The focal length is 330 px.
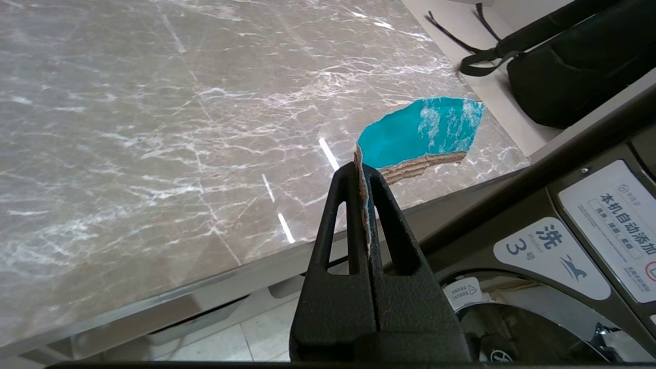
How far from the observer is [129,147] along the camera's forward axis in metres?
0.314

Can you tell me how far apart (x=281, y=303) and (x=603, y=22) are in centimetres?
107.9

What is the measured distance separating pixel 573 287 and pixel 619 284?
0.066m

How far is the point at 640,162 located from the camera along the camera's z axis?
0.461 meters

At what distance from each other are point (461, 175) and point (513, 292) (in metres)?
0.321

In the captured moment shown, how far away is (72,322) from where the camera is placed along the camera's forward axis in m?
0.229

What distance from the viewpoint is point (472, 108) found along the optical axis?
5.29 inches

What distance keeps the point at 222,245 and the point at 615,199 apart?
0.549 meters

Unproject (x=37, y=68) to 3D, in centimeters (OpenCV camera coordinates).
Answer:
(-28.4, -11.6, 32.0)

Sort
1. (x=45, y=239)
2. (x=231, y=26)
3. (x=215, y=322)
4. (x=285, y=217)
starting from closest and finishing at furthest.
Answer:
(x=45, y=239) < (x=285, y=217) < (x=231, y=26) < (x=215, y=322)

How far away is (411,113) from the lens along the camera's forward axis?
0.419 feet

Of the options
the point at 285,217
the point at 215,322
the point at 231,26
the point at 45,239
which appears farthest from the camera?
the point at 215,322

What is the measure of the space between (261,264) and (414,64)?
47.9 cm

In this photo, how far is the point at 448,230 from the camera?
0.765 metres

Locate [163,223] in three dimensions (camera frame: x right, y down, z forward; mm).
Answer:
(-145, 31, 289)

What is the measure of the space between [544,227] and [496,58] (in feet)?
1.155

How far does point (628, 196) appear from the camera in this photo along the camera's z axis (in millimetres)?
470

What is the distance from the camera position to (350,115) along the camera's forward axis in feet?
1.529

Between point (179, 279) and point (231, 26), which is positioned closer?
point (179, 279)

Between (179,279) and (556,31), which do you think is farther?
(556,31)

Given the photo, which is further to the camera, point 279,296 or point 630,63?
point 279,296

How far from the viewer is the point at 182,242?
0.940 ft

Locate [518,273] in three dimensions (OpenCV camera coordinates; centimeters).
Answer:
(36.0, 16.3, 62.7)
